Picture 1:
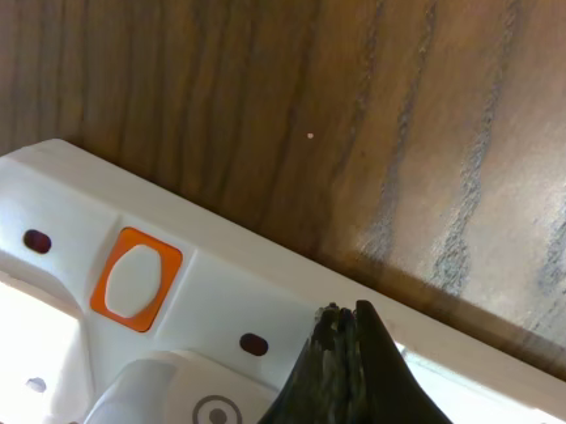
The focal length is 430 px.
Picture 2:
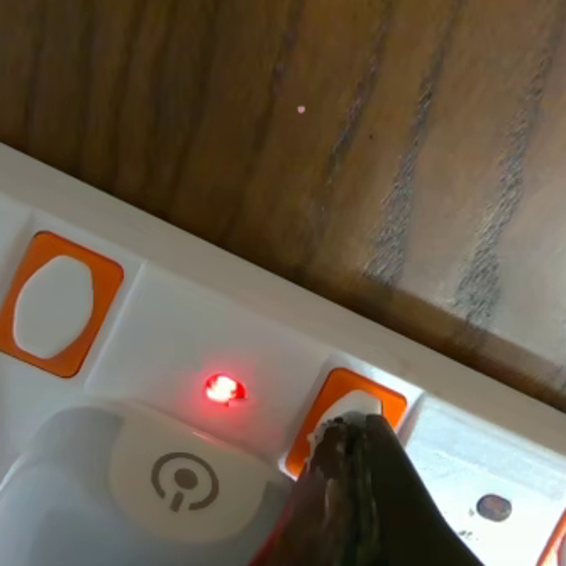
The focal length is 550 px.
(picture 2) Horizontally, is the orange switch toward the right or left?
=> Left
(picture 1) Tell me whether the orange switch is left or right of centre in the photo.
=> Left
